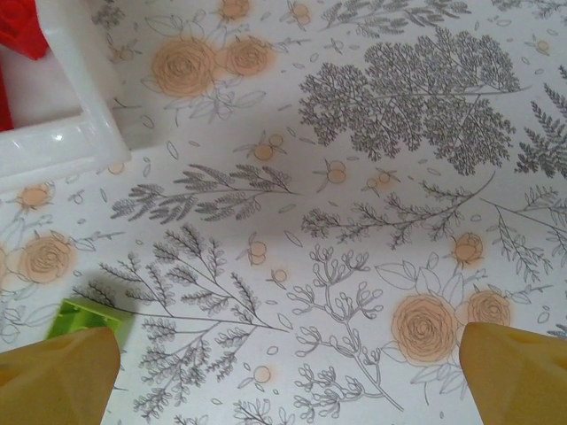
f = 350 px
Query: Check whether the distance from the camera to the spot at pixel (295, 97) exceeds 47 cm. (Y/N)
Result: N
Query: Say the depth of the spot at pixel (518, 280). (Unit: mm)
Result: approx. 210 mm
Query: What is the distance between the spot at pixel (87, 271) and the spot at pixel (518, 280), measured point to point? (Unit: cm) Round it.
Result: approx. 26 cm
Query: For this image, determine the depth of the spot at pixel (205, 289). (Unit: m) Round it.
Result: approx. 0.20 m
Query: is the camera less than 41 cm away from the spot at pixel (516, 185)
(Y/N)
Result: Y
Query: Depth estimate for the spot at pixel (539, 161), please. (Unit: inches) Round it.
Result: approx. 9 in
